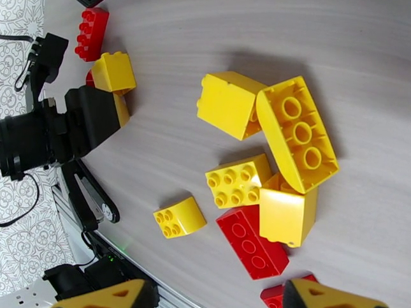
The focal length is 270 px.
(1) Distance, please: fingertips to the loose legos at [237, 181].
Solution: The straight-line distance between the gripper tips and the loose legos at [237, 181] is 113 mm.
